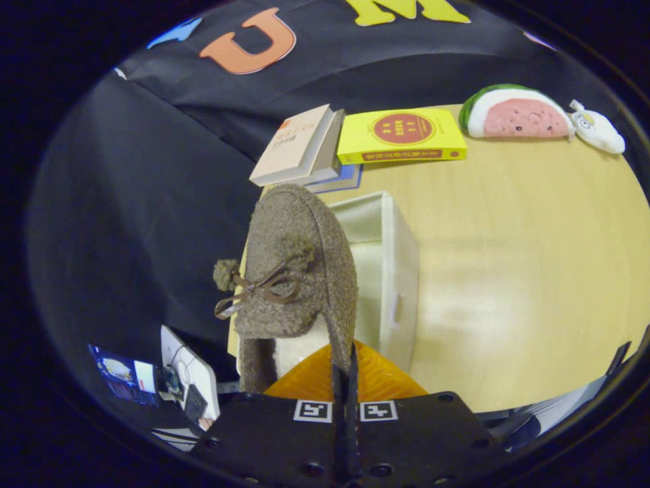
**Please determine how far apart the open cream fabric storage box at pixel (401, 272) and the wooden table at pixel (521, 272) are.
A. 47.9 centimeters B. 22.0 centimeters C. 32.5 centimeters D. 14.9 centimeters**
B

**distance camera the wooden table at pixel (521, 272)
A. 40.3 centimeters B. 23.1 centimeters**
B

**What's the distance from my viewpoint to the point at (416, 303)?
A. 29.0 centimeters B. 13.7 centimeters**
A

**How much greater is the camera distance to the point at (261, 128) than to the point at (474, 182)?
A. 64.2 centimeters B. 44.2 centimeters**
B

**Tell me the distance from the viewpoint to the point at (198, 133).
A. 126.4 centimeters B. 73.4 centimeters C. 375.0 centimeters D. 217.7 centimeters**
B

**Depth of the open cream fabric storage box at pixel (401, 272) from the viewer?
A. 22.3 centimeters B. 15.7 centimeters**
A

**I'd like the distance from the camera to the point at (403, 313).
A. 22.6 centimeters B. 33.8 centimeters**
A

